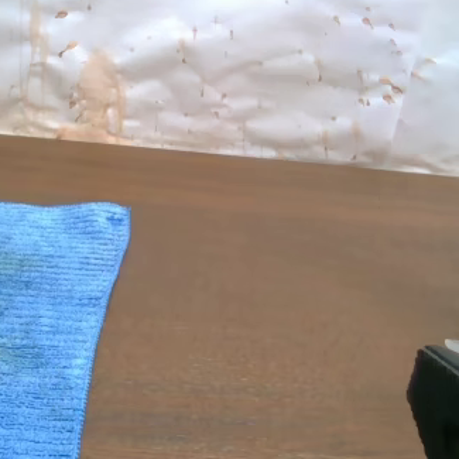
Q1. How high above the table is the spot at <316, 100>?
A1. about 3.2 in

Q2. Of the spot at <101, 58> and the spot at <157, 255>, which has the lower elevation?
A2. the spot at <157, 255>

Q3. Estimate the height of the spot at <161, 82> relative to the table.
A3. about 3.4 in

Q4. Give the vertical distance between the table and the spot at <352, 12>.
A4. about 7.5 in

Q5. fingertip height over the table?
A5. about 6.7 in

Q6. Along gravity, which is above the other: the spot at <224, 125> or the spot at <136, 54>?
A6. the spot at <136, 54>

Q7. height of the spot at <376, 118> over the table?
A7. about 2.7 in

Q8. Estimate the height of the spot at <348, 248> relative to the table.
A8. about 0.0 in

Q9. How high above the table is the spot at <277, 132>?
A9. about 1.4 in

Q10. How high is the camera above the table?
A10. about 9.8 in

